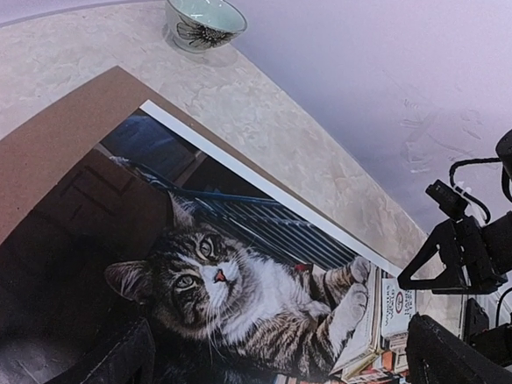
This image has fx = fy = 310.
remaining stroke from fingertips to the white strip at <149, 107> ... 23 centimeters
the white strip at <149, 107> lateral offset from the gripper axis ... left: 13 centimeters
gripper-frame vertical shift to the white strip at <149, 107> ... up: 3 centimeters
